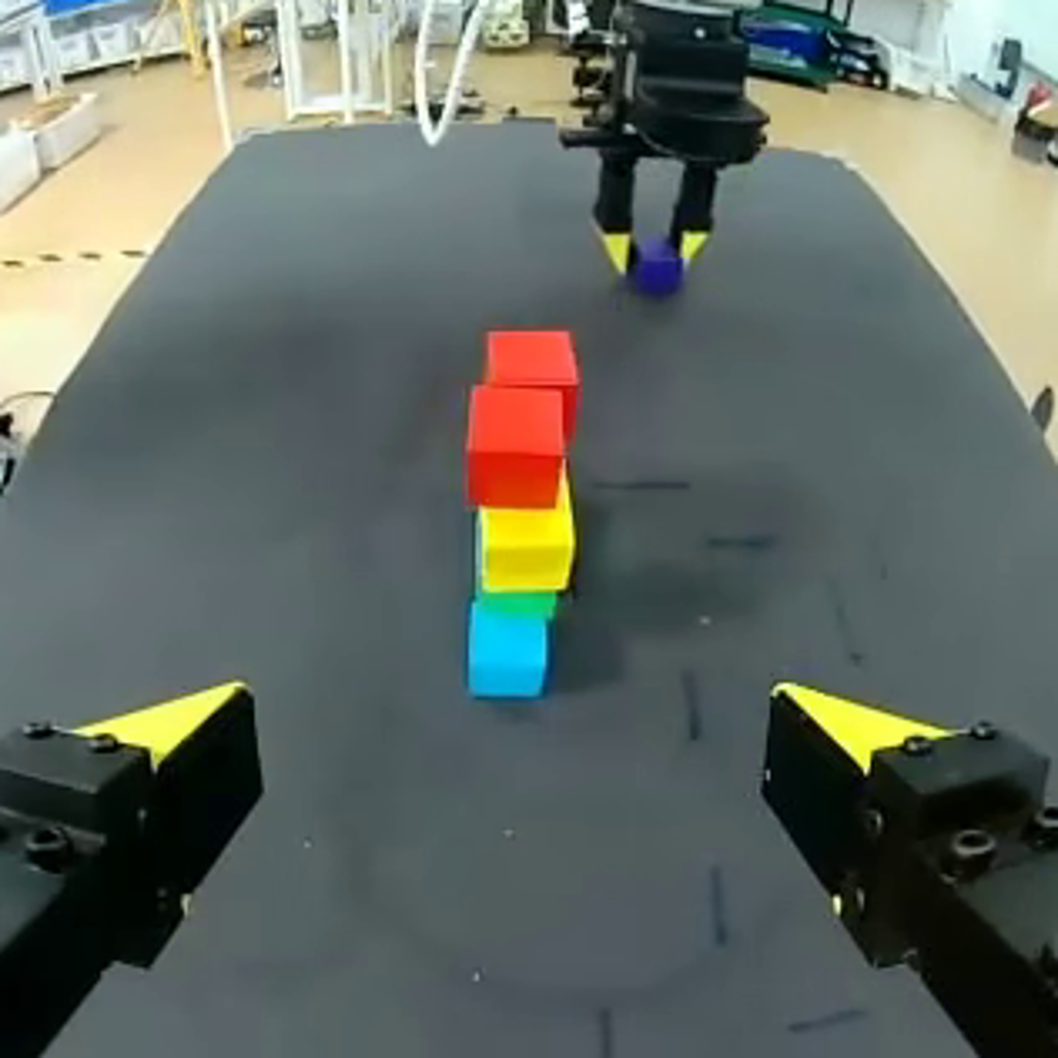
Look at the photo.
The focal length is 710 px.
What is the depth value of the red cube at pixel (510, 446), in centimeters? I'd estimate 22.4 cm.
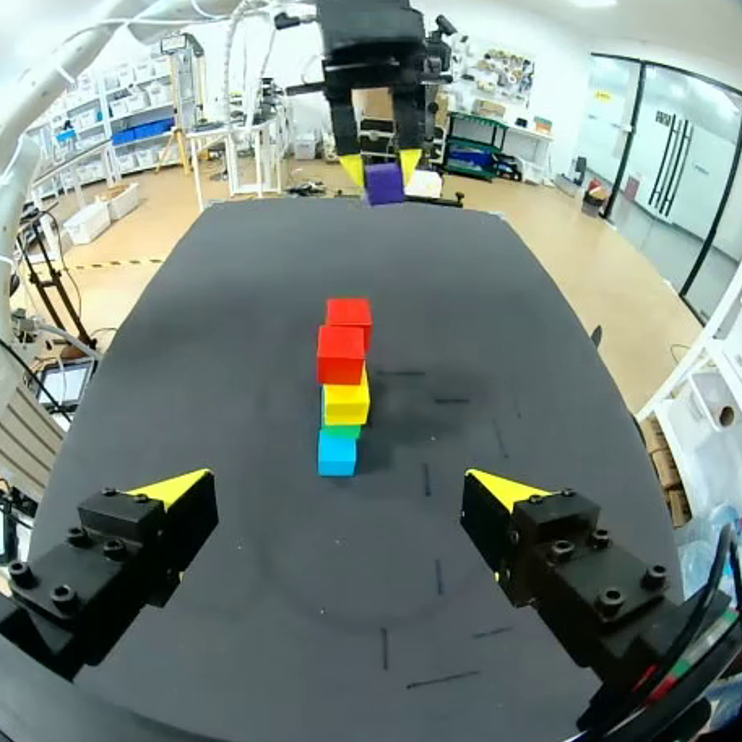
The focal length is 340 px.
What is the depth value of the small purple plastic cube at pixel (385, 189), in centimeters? I'd estimate 26.0 cm.
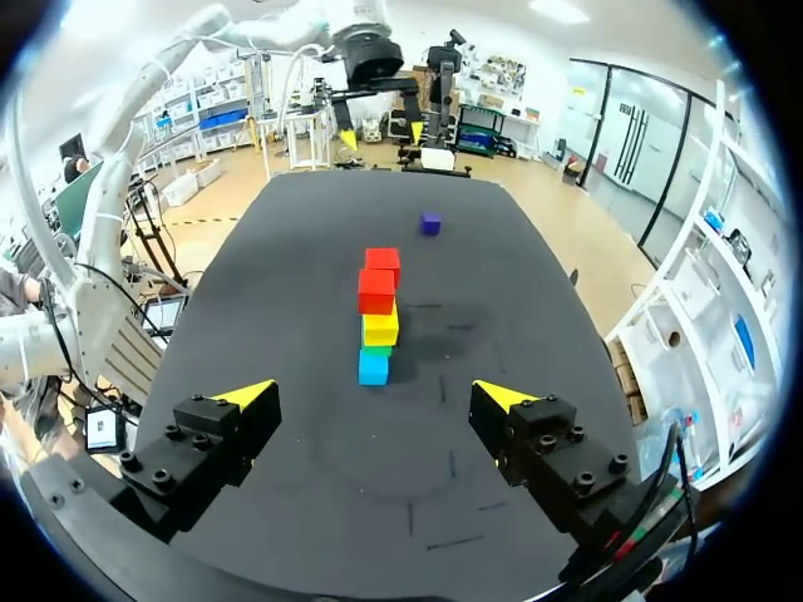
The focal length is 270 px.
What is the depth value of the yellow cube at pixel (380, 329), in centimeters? I'd estimate 23.5 cm.
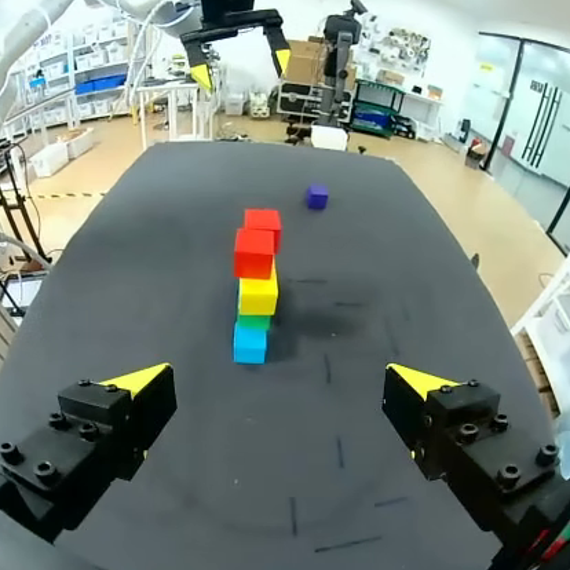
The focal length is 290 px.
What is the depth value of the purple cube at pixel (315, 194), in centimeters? I'd estimate 48.7 cm.
